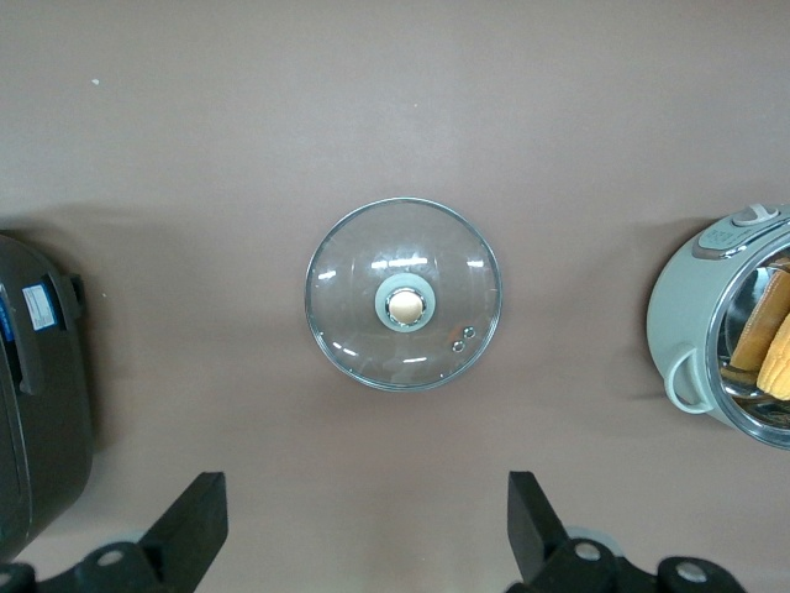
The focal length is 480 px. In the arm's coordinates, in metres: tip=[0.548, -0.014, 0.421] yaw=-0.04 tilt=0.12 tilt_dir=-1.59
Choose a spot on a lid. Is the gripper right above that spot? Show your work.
Lid: at (405, 297)
Going straight down, the gripper lands at: (388, 283)
Gap right in the image ≈ 0.017 m
Gap up in the image ≈ -0.010 m
Image right, in the arm's axes = (cos(yaw), sin(yaw)) = (cos(-0.04), sin(-0.04)) = (0.999, -0.040)
Image up, in the arm's axes = (-sin(yaw), cos(yaw)) = (0.040, 0.999)
Move = gap right * image right + gap up * image up = 0.017 * (0.999, -0.040) + (-0.010) * (0.040, 0.999) = (0.017, -0.011) m
Target = tip + move = (0.548, -0.014) + (0.017, -0.011) = (0.565, -0.025) m
Distance to move = sqrt(0.017^2 + (-0.011)^2) = 0.02025 m
Lined up (within 0.02 m)? 0.02025 >= 0.02, so no
